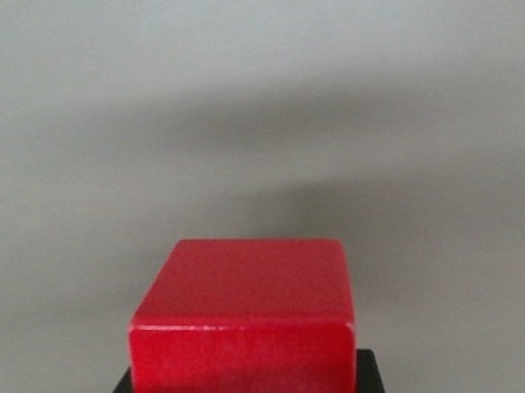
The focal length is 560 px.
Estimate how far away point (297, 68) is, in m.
0.274
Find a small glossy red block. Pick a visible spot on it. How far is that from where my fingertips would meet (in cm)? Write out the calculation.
Where the fingertips would meet: pixel (253, 378), depth ~ 16.4 cm
Small glossy red block: pixel (241, 334), depth ~ 11.8 cm
Forward = object depth - fingertip depth = 11.8 - 16.4 = -4.6 cm
Right of the fingertips ~ 0.0 cm
Down from the fingertips ~ -2.7 cm
Distance = sqrt(forward**2 + right**2 + down**2) = sqrt((-4.6)**2 + 0.0**2 + (-2.7)**2) = 5.3 cm
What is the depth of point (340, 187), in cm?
28.9
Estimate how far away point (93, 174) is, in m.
0.287
